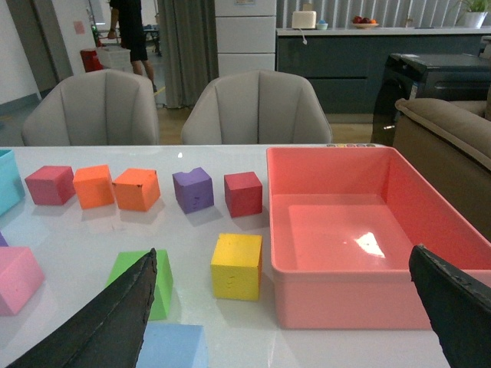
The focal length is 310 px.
Query: Retreating from the mid-table blue block near <171, 345>: gripper down or up in the image?
(A) up (B) down
Result: A
Query: Is the yellow cube near <238, 256> outside the sphere of radius 20cm centered on the gripper fingertips?
(A) No (B) Yes
Result: B
Query: Which side of the image should the mid-table blue block near <171, 345> move toward to become horizontally centred?
(A) left (B) right
Result: B
Query: do the fingertips overshoot the mid-table blue block near <171, 345> when the gripper goes 20cm forward?
(A) No (B) Yes
Result: B
